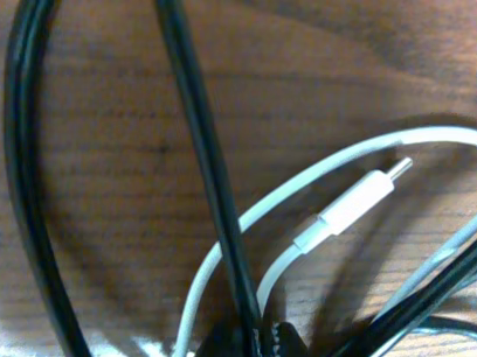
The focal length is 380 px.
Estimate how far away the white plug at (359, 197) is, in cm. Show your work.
Physical size ≈ 3.4 cm
Endpoints: (299, 248), (408, 158)
Size in the image = √((408 - 299)² + (248 - 158)²) = 141 px
Distance from the camera = focal length × physical size / size in the image = 380 × 3.4 / 141 = 9.2 cm
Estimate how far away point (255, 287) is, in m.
0.093
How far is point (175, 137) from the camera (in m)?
0.079
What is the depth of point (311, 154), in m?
0.086
